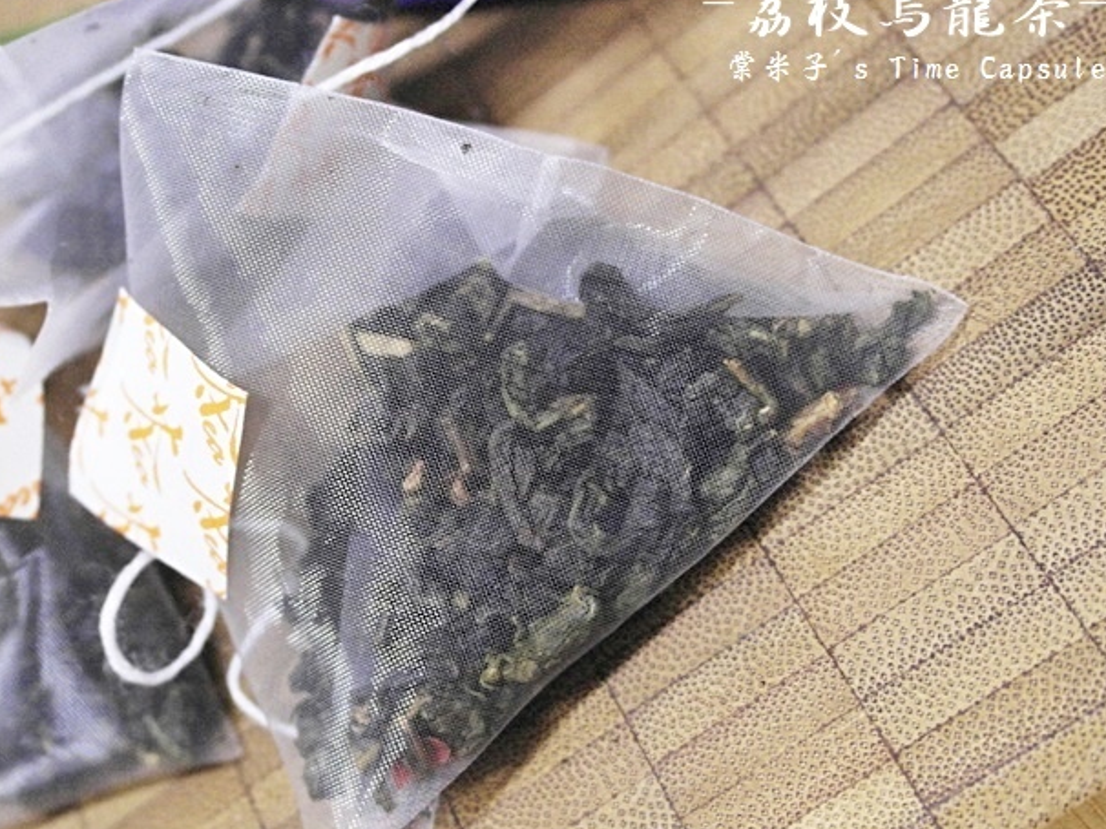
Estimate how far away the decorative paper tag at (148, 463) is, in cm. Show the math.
Edge pixels: (121, 292), (223, 597)
Physical size: about 3.0 cm
Size in the image = sqrt((223 - 121)^2 + (597 - 292)^2) = 322 px
Focal length: about 2180 px
Depth = focal length * physical size / size in the image = 2180 * 3.0 / 322 = 20.3 cm
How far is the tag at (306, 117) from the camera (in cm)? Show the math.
Edge pixels: (375, 21), (277, 217)
Physical size: about 2.2 cm
Size in the image = sqrt((375 - 277)^2 + (217 - 21)^2) = 219 px
Depth = focal length * physical size / size in the image = 2180 * 2.2 / 219 = 21.9 cm
